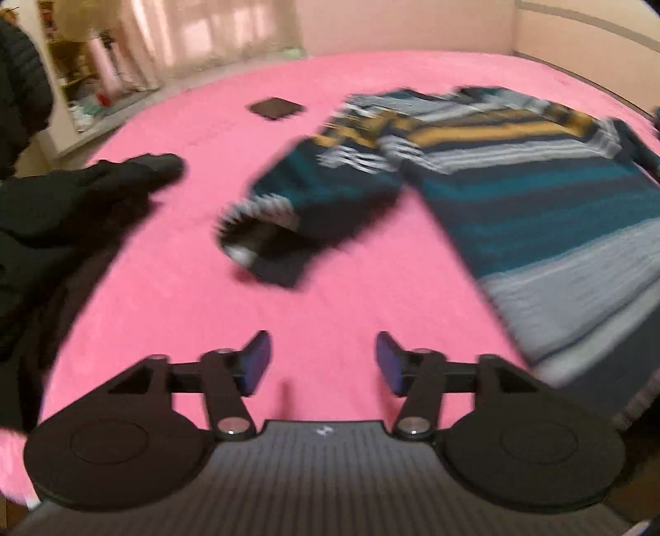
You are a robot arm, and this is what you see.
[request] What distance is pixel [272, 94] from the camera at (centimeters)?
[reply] 66.7 cm
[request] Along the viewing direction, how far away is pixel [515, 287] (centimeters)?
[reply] 19.9 cm
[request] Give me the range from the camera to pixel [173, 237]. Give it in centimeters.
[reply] 30.6 cm
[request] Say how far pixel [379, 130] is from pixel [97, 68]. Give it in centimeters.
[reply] 227.9 cm
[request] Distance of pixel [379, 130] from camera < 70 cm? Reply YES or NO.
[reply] YES
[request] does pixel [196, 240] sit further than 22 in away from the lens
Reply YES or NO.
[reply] NO
